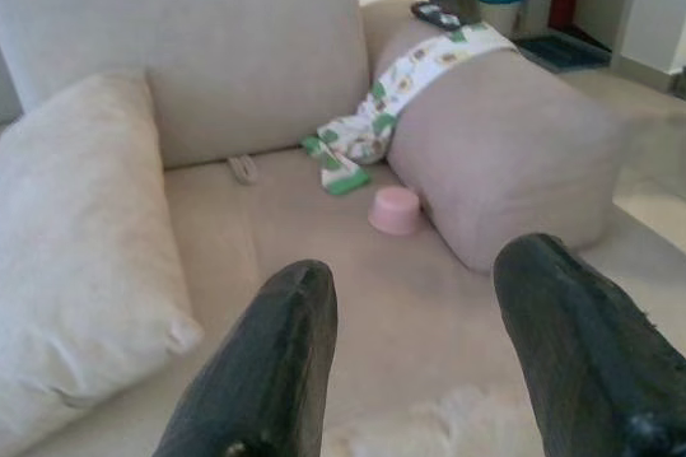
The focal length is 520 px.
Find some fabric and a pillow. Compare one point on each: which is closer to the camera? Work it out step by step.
Fabric: at (245, 27), depth ≈ 87.6 cm
Pillow: at (75, 304), depth ≈ 45.7 cm
Compare the depths: 45.7 < 87.6
Answer: pillow
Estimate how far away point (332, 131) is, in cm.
92.5
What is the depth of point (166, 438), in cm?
6.0
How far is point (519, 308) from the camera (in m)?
0.094
